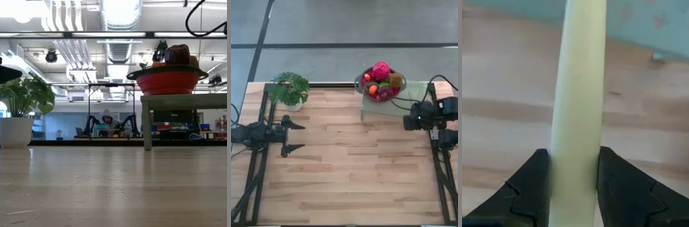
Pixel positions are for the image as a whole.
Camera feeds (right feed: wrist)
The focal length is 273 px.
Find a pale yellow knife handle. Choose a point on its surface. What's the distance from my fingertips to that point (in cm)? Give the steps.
Where the fingertips would meet: pixel (578, 163), depth ≈ 10.9 cm
Pale yellow knife handle: pixel (579, 93), depth ≈ 10.0 cm
Ahead = object depth - fingertip depth = 10.0 - 10.9 = -0.9 cm
Right of the fingertips ≈ 0.0 cm
Down from the fingertips ≈ -2.7 cm
Distance = sqrt(ahead^2 + right^2 + down^2) = sqrt((-0.9)^2 + 0.0^2 + (-2.7)^2) = 2.8 cm
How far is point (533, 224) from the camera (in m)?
0.062
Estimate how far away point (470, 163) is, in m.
0.296
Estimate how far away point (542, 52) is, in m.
0.261
